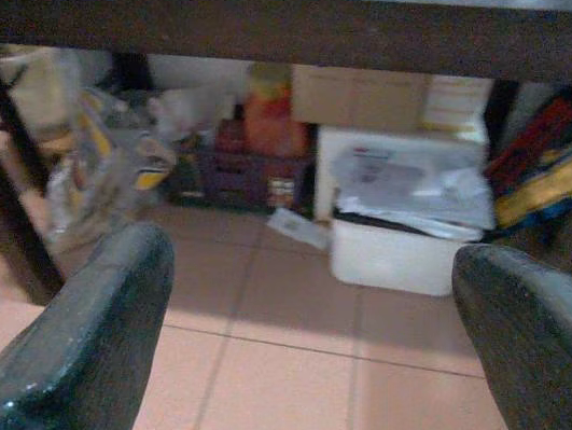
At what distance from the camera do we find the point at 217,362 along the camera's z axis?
0.904m

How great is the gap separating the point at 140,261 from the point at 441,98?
3.467 ft

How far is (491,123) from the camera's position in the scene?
110.8cm

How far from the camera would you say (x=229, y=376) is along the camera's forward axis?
88.2cm

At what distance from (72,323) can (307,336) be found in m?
0.922

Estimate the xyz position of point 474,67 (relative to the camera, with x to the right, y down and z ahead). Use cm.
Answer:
(20.6, -16.1, 47.9)

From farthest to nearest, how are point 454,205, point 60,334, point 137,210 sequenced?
point 137,210 → point 454,205 → point 60,334

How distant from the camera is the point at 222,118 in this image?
1220 mm

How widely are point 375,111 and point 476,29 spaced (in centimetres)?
58.3

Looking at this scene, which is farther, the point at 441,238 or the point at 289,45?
the point at 441,238

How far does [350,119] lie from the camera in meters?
1.044

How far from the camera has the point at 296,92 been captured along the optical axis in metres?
1.022

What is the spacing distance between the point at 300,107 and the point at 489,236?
20.06 inches

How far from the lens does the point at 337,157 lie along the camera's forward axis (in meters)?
1.034

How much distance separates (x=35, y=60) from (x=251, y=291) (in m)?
0.824

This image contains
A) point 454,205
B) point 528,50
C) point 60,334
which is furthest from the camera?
point 454,205

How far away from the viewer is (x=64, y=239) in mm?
1123

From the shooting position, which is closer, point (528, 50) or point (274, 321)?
point (528, 50)

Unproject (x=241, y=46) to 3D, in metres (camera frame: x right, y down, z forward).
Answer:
(-0.051, -0.195, 0.515)

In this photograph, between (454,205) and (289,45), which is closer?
(289,45)

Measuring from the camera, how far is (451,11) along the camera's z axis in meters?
0.429

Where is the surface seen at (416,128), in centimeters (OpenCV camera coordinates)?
(30.9, -20.3, 104.4)

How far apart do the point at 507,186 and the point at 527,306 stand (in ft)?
3.556
